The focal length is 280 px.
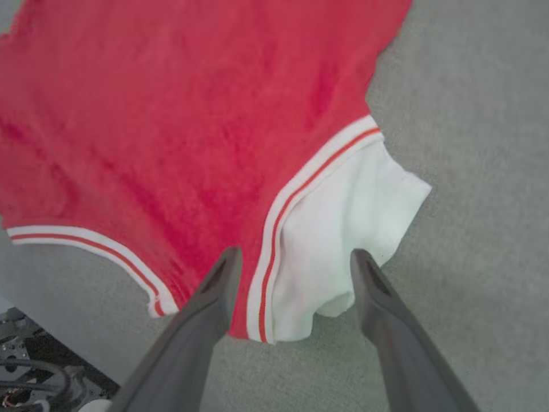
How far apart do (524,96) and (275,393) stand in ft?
0.817

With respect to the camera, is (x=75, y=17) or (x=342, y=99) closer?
(x=342, y=99)

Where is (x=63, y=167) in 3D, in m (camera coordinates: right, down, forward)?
(-0.156, -0.029, 0.214)

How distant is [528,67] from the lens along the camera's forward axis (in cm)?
18.1

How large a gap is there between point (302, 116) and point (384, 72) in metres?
0.068

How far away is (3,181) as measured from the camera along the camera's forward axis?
22.5 centimetres

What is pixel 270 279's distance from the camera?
0.514 feet

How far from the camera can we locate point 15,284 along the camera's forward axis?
0.227 m

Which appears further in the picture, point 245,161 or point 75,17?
point 75,17

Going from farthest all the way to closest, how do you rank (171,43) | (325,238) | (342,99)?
(171,43), (342,99), (325,238)

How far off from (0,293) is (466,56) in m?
0.401

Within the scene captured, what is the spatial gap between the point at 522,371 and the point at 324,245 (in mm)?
132

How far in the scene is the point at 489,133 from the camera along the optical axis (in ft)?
0.562

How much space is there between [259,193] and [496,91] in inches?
6.82

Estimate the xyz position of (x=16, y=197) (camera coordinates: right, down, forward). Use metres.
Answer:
(-0.198, -0.006, 0.221)

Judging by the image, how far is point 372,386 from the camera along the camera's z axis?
0.156m

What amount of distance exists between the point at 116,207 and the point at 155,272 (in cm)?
5.3

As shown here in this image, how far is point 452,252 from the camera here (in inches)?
6.31

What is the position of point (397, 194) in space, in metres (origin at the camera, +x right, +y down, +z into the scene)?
(0.072, -0.006, 0.161)

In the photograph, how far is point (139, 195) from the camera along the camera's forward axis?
19.9 cm

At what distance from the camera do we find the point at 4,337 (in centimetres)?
21.8

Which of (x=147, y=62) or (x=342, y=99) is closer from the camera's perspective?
(x=342, y=99)

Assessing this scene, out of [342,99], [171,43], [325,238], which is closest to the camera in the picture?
[325,238]
